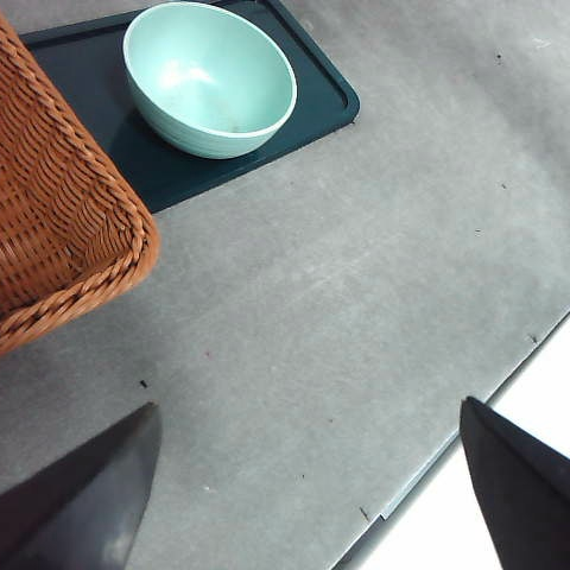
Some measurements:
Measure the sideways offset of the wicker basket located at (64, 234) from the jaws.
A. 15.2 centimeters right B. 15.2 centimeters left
B

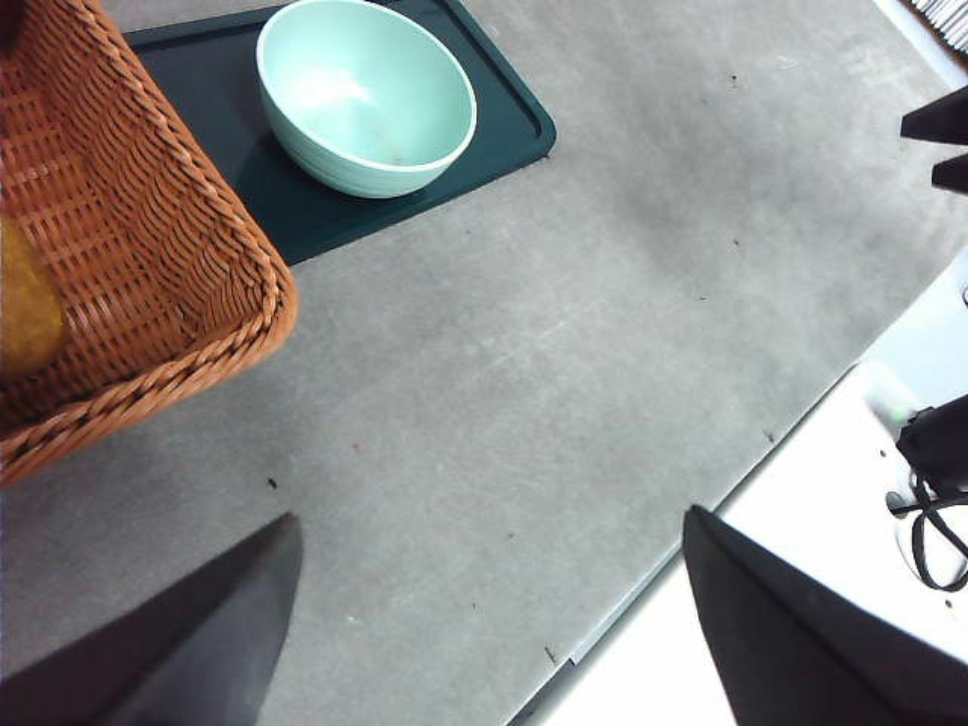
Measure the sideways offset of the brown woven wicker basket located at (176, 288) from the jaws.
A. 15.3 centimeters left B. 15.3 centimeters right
A

